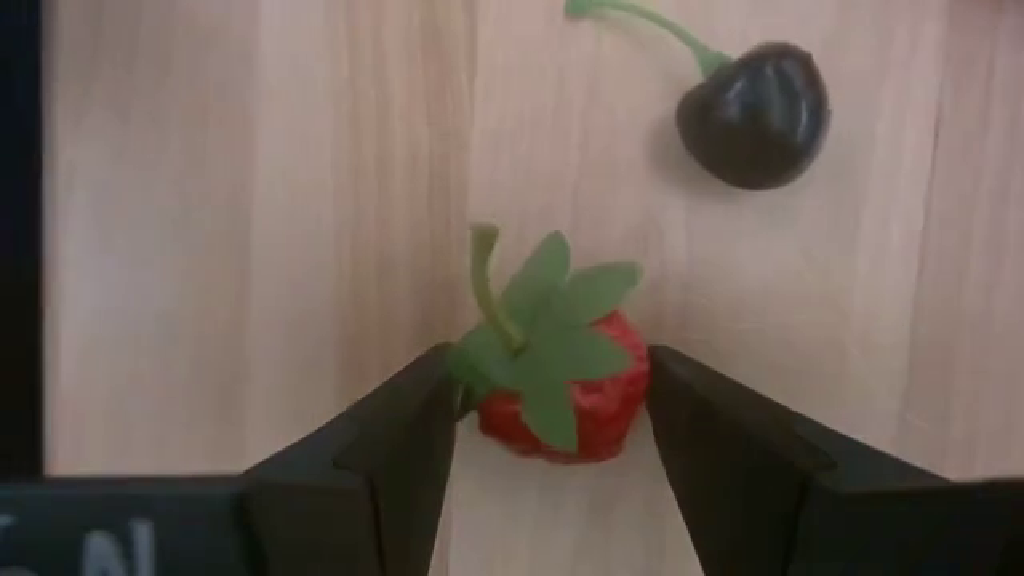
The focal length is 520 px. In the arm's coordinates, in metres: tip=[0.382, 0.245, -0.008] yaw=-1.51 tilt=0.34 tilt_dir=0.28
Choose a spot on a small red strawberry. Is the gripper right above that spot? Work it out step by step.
Small red strawberry: at (549, 362)
Going straight down, the gripper lands at: (561, 375)
Offset right in the image ~ -0.003 m
Offset up in the image ~ 0.005 m
Image right, in the arm's axes = (cos(yaw), sin(yaw)) = (cos(-1.51), sin(-1.51)) = (0.061, -0.998)
Image up, in the arm's axes = (-sin(yaw), cos(yaw)) = (0.998, 0.061)
Move = offset right * image right + offset up * image up = -0.003 * (0.061, -0.998) + 0.005 * (0.998, 0.061) = (0.005, 0.003) m
Target = tip + move = (0.382, 0.245) + (0.005, 0.003) = (0.387, 0.248) m
Distance to move = sqrt(0.005**2 + 0.003**2) = 0.006 m
Lined up (within 0.02 m)? 0.006 < 0.02, so yes
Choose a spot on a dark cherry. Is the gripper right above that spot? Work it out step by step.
Dark cherry: at (752, 114)
Going straight down, the gripper lands at: (561, 375)
Offset right in the image ~ 0.031 m
Offset up in the image ~ 0.048 m
Image right, in the arm's axes = (cos(yaw), sin(yaw)) = (cos(-1.51), sin(-1.51)) = (0.061, -0.998)
Image up, in the arm's axes = (-sin(yaw), cos(yaw)) = (0.998, 0.061)
Move = offset right * image right + offset up * image up = 0.031 * (0.061, -0.998) + 0.048 * (0.998, 0.061) = (0.050, -0.028) m
Target = tip + move = (0.382, 0.245) + (0.050, -0.028) = (0.432, 0.217) m
Distance to move = sqrt(0.050**2 + (-0.028)**2) = 0.057 m
Lined up (within 0.02 m)? 0.057 >= 0.02, so no
